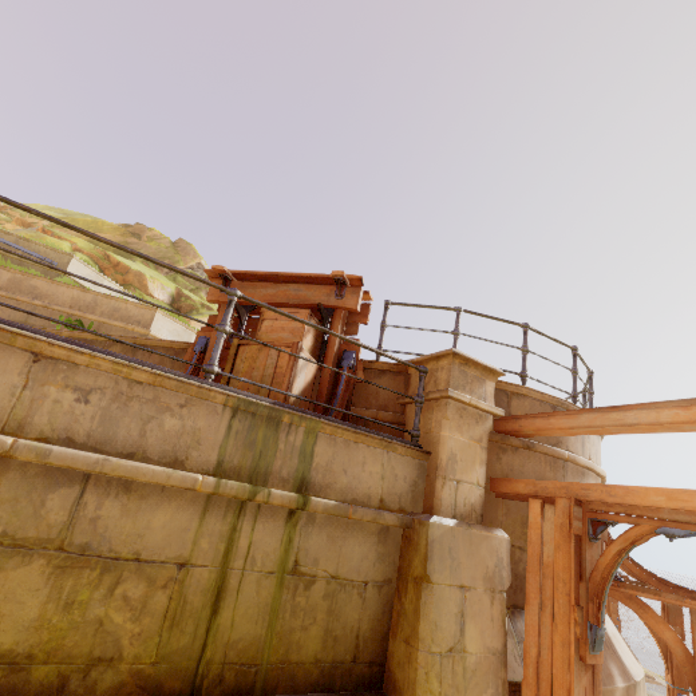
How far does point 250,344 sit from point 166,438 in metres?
1.84

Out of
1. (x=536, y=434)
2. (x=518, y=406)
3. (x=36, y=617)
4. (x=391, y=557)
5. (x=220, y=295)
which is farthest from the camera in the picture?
(x=220, y=295)

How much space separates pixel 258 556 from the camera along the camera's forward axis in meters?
3.35

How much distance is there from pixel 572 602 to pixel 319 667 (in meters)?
2.27

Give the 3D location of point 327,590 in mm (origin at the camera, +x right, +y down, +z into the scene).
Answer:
(-175, 2045, 3596)

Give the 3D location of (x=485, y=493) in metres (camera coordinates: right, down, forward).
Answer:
(1.59, 1.69, 4.98)

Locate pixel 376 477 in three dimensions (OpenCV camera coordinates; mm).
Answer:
(274, 1235, 4085)

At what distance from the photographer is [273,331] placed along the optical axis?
16.9 feet

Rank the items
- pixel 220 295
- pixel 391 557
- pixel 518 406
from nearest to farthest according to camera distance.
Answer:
pixel 391 557, pixel 518 406, pixel 220 295

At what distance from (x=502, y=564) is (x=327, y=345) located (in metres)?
3.03

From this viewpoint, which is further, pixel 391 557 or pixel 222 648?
pixel 391 557

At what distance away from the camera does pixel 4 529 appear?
258 centimetres

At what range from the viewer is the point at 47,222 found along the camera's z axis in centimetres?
2105

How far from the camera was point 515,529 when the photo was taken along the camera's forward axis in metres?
4.94

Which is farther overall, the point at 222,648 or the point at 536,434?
the point at 536,434

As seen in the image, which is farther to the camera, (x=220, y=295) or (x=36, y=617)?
(x=220, y=295)

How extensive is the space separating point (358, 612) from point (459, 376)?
97.4 inches

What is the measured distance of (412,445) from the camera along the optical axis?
444cm

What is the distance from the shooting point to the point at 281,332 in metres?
5.12

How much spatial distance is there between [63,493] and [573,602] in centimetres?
419

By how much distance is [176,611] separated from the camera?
9.76 ft

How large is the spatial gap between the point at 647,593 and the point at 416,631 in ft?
11.9

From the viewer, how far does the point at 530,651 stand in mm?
4002
